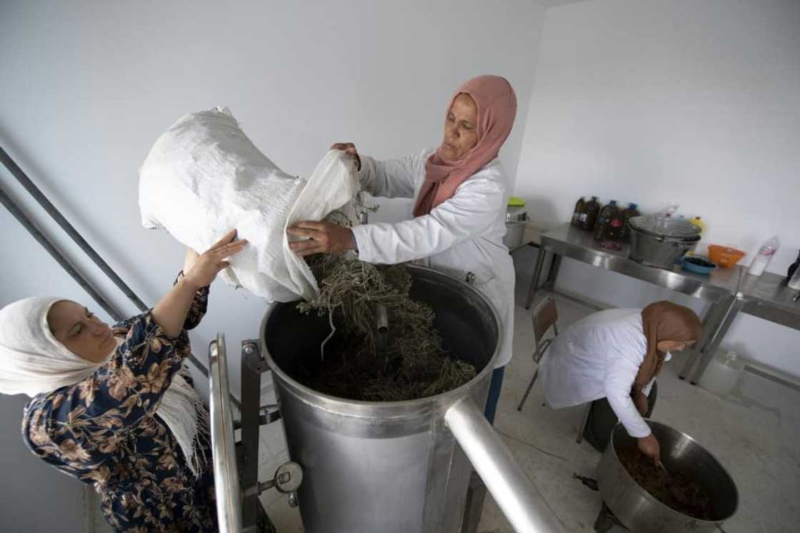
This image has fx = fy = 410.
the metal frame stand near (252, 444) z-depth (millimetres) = 1151
